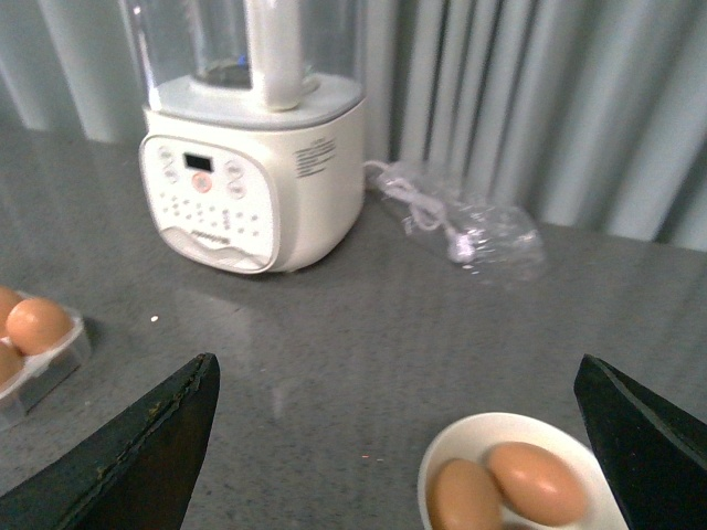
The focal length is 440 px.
1. Work out how far left or right the bowl at (470, 436) is from the claw. I need it in inches. No need to be exact.
right 3
2. Do we move right or left to line up with the egg at (462, 497)?
right
3. What's the range from the camera to the white joyoung appliance in inches? No need to be exact. Just the number.
16
